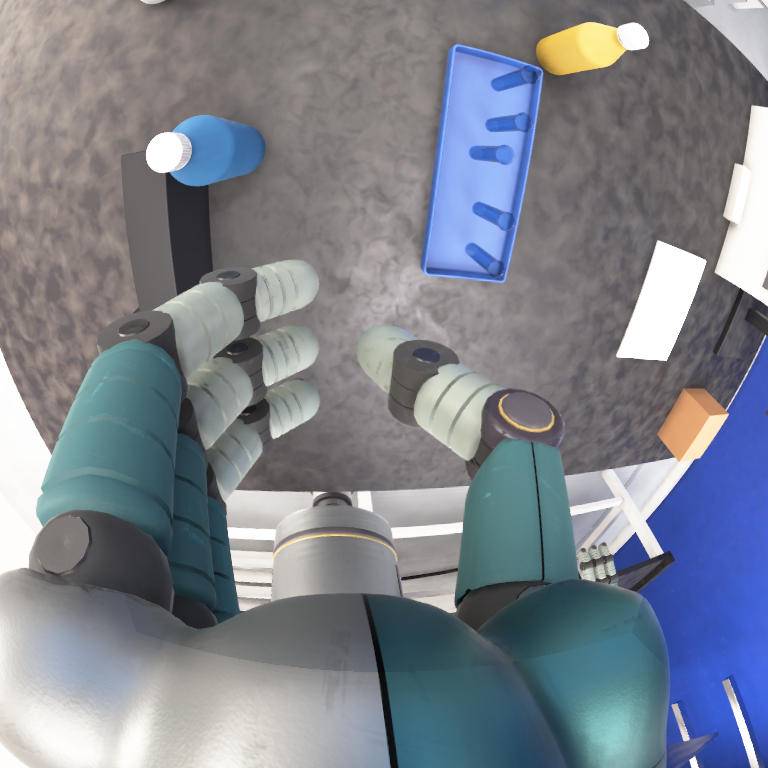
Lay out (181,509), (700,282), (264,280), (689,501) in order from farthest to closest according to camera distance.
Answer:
(689,501)
(700,282)
(264,280)
(181,509)

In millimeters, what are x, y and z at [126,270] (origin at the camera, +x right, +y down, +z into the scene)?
(-431, -190, 489)

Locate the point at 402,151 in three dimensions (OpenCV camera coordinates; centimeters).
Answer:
(2.7, -33.3, 45.3)

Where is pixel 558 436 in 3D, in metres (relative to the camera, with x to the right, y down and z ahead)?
(0.066, 0.020, 0.127)

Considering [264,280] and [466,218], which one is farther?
[466,218]

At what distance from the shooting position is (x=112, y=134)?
35.6 centimetres

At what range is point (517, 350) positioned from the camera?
2.233 ft

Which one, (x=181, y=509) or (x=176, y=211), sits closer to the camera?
(x=181, y=509)

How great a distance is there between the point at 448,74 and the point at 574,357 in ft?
1.94

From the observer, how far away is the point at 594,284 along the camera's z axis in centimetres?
61.1

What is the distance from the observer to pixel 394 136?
0.44m

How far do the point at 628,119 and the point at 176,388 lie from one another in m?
0.75

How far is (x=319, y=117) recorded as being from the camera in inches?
16.14

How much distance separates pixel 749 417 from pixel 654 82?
296.1 centimetres

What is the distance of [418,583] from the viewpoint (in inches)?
121.10

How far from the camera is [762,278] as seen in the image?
47.0 cm

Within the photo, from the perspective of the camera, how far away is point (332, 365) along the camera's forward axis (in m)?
0.65

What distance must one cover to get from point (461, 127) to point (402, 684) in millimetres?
581

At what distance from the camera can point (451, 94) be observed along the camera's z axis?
0.40 m

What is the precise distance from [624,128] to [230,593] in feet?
2.54

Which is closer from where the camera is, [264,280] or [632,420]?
[264,280]

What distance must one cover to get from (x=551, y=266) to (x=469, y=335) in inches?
7.81

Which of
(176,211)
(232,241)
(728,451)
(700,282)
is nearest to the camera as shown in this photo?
(176,211)
